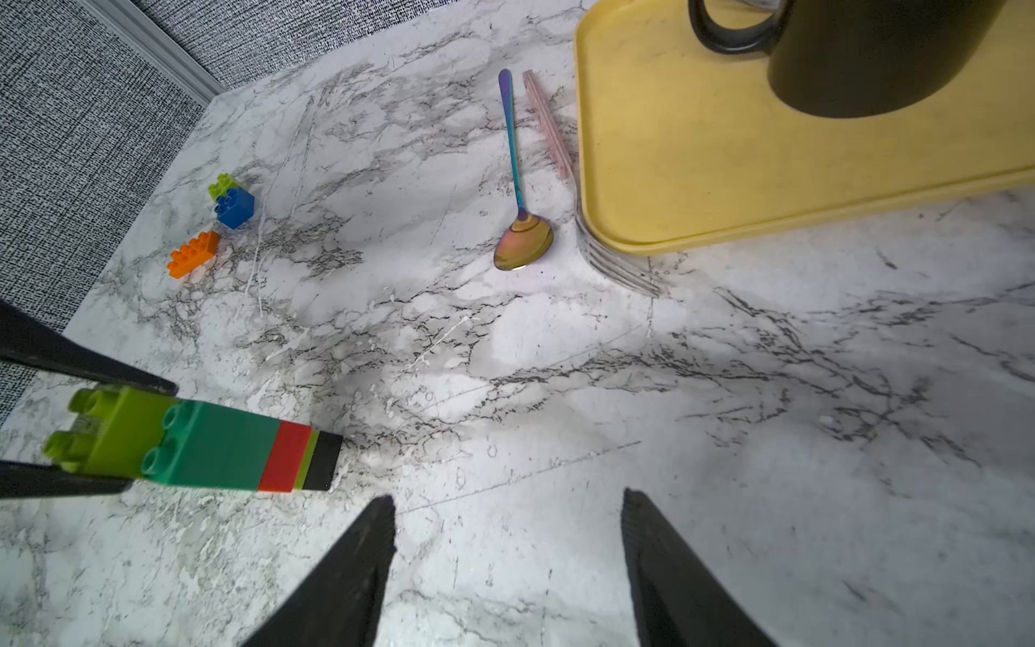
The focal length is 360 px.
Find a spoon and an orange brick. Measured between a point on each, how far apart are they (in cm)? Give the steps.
Spoon: at (526, 241), depth ≈ 22.3 cm
Orange brick: at (195, 252), depth ≈ 42.3 cm
Gap in the image plane ≈ 37.5 cm
Depth gap = 42.3 − 22.3 = 20.0 cm
Total distance = √(gap in the image plane² + depth gap²) = √(37.5² + 20.0²) = 42.5 cm
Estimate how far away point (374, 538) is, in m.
0.082
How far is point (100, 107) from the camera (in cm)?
60.0
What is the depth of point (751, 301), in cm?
17.3
